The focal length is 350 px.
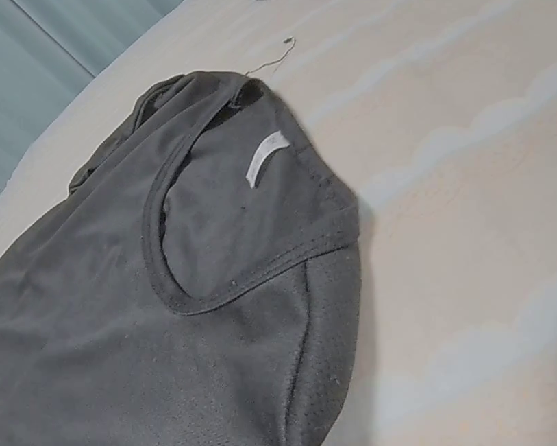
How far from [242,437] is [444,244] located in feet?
0.295

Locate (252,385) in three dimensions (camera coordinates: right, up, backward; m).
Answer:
(-0.009, -0.053, -0.109)

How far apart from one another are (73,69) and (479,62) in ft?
5.941

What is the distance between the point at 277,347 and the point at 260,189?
8.3 cm

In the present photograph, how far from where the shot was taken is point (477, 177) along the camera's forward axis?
0.117 metres

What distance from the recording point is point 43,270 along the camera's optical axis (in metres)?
0.278

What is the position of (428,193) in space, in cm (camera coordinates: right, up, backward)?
(5.5, 1.2, -12.6)

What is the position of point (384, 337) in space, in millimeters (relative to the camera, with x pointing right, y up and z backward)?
(33, -34, -102)

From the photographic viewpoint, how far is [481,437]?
7.1 centimetres

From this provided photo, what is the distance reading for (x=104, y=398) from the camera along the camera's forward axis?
5.83 inches

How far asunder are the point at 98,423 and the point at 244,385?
0.288 feet

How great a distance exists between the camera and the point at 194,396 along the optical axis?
0.121m

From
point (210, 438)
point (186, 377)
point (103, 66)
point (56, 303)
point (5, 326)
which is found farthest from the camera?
point (103, 66)

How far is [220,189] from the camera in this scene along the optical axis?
19.2 centimetres

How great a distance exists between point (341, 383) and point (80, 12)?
1788 mm

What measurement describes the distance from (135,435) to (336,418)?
8.9 centimetres

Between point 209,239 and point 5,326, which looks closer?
point 209,239

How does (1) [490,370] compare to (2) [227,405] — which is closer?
(1) [490,370]

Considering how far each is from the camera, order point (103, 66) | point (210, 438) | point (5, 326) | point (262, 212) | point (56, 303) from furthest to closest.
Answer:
point (103, 66) > point (5, 326) > point (56, 303) > point (262, 212) > point (210, 438)

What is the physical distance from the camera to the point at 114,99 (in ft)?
1.977

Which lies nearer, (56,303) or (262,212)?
(262,212)

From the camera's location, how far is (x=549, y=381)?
69mm

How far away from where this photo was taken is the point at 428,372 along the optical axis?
3.49 inches
